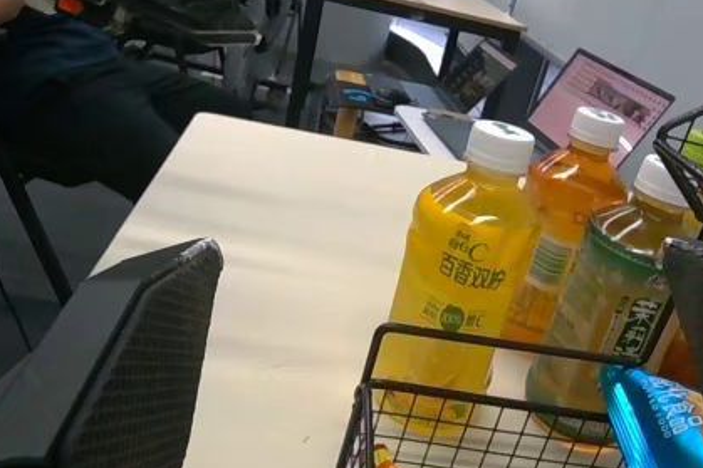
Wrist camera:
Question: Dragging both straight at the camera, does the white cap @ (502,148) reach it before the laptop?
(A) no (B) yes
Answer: B

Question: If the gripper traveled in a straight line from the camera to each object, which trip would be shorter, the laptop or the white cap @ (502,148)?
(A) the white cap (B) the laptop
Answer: A

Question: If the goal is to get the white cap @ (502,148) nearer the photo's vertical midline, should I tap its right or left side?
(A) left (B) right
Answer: B

